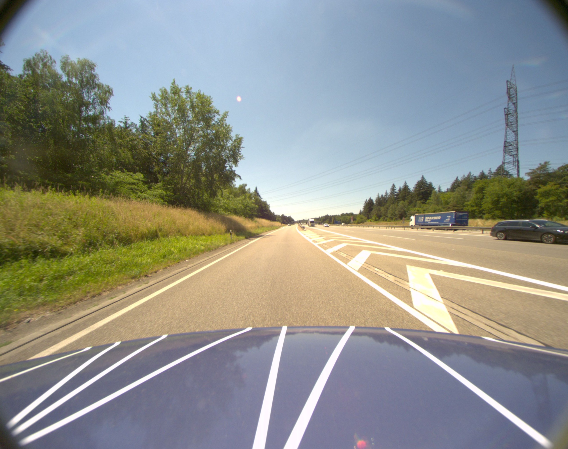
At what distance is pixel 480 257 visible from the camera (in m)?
9.19

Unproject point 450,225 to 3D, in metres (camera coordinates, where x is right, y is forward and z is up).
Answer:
(34.73, 41.98, 0.19)

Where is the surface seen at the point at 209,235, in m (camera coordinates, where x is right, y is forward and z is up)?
(-6.34, 16.77, -0.73)

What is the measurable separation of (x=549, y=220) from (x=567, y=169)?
2518cm

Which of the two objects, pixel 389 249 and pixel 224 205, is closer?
pixel 389 249

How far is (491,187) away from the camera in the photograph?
6396 cm

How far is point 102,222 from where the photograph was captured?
815cm

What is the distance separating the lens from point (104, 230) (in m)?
7.56

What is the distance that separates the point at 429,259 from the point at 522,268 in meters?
2.73

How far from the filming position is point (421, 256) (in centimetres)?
970

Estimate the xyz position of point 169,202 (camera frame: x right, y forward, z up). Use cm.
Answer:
(-1507, 2606, 321)

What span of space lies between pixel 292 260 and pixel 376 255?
184 inches

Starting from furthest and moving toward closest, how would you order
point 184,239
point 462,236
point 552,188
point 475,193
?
1. point 475,193
2. point 552,188
3. point 462,236
4. point 184,239

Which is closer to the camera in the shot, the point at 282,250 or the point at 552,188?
the point at 282,250

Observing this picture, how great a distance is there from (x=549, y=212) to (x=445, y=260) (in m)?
66.4

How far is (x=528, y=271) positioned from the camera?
21.6 feet

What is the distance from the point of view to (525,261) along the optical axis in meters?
8.20

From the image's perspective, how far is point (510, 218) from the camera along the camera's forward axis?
186 ft

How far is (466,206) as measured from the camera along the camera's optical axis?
73224 millimetres

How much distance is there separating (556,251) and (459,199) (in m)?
85.3

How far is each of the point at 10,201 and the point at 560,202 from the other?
266ft

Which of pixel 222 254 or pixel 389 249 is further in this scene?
pixel 389 249

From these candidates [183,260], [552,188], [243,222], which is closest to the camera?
[183,260]
